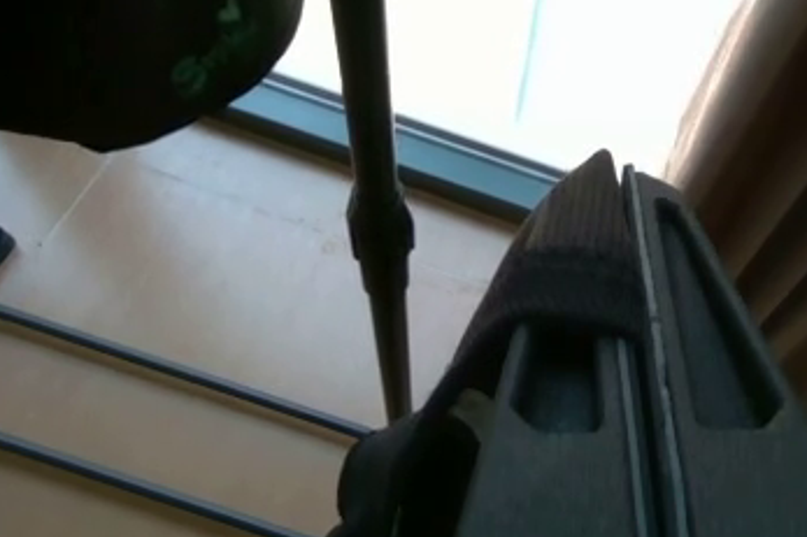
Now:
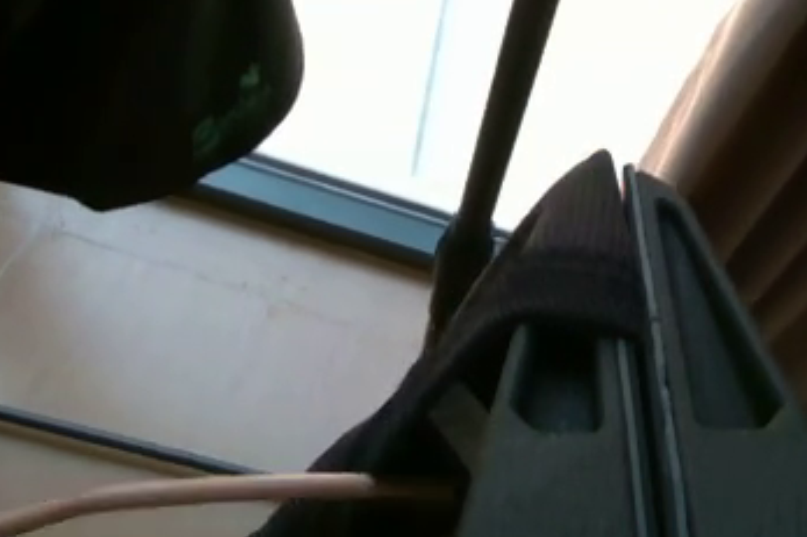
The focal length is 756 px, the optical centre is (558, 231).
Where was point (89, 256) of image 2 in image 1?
[157, 186]
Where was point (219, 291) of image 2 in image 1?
[281, 226]
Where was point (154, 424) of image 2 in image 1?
[214, 354]
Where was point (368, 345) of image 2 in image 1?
[426, 286]
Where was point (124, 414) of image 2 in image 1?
[186, 344]
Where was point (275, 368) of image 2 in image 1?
[332, 305]
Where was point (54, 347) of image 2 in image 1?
[124, 275]
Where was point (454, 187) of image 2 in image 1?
[522, 125]
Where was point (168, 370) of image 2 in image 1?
[229, 303]
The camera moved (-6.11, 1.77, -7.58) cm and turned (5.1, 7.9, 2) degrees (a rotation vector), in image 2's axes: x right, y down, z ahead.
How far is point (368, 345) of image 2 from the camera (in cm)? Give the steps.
Same point in image 1: (426, 286)
Lens distortion: small
With the camera's turn undone = (426, 286) rotated by (-5.1, -7.9, -2) degrees = (316, 364)
Parallax in x = 316 - 368 = -52 px
Pixels from centre = 316 - 558 = -242 px
Depth = (focal length · move right - pixels from centre · move ahead) / parallax = (756 · (-6.11) - (-242) · (-7.58)) / (-52) = (-4619.16 - 1834.36) / (-52) = -6453.52 / (-52) = 124.1 cm
